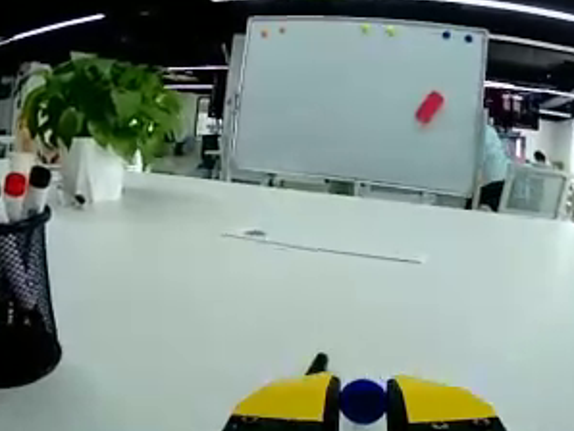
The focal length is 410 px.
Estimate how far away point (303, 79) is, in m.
1.434
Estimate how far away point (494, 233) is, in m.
0.787
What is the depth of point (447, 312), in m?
0.370
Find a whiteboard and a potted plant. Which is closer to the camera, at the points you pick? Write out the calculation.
Whiteboard: pixel (332, 85), depth ≈ 141.5 cm
Potted plant: pixel (106, 110), depth ≈ 63.9 cm
Comparison: 63.9 < 141.5
Closer: potted plant
